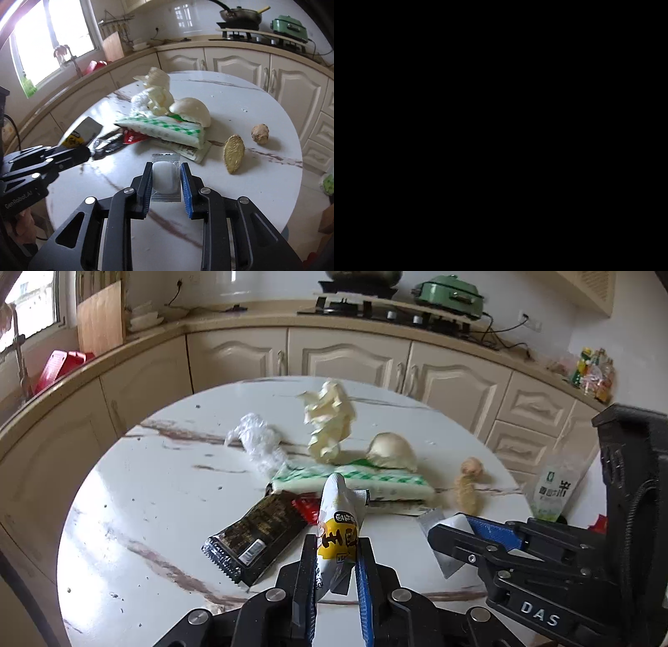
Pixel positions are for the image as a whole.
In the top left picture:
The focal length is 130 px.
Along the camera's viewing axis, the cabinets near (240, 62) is 53.8 cm out.
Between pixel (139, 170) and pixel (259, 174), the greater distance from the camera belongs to pixel (139, 170).
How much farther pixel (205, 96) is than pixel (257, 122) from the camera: 9.2 cm.
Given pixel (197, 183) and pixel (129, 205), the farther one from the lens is pixel (197, 183).
